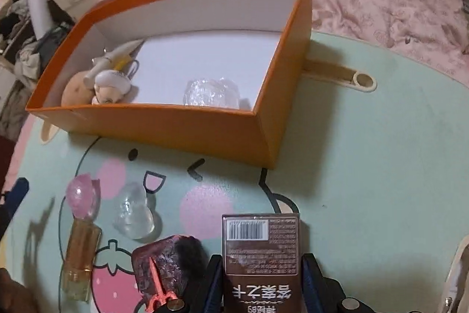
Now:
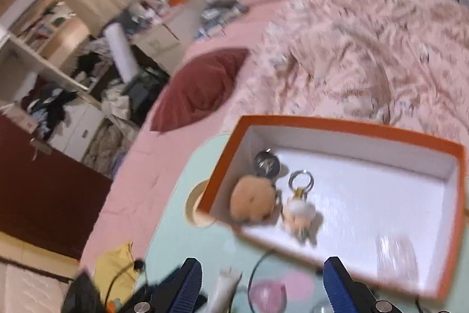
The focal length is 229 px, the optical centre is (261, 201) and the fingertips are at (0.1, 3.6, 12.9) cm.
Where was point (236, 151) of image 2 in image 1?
[73, 52]
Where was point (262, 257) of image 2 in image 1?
[85, 153]
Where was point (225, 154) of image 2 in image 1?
[58, 55]
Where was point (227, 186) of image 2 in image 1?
[61, 86]
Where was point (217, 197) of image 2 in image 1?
[49, 96]
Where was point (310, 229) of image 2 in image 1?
[122, 100]
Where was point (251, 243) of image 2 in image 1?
[78, 141]
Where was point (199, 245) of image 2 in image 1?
[44, 161]
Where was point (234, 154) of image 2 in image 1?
[69, 55]
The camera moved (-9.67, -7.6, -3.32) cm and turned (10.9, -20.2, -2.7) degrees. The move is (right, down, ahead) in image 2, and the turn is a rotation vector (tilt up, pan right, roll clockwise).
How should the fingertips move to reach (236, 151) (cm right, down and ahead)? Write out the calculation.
Same point in image 1: (73, 52)
Lens distortion: too large to triangulate
Depth: about 26.5 cm
Right of the camera: about -3.0 cm
Down from the camera: about -6.0 cm
From the fingertips = (right, down, depth) - fingertips = (-3.0, -6.0, 26.5) - (0.1, 3.6, 12.9) = (-3.1, -9.6, 13.6) cm
Would the fingertips close on that exact spot? no
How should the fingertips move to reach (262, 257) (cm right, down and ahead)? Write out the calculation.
Same point in image 1: (85, 153)
Lens distortion: too large to triangulate
Depth: about 24.9 cm
Right of the camera: about 0.0 cm
Down from the camera: about 6.2 cm
From the fingertips = (right, down, depth) - fingertips = (0.0, 6.2, 24.9) - (0.1, 3.6, 12.9) = (-0.1, 2.6, 12.0) cm
Would the fingertips close on that exact spot? no
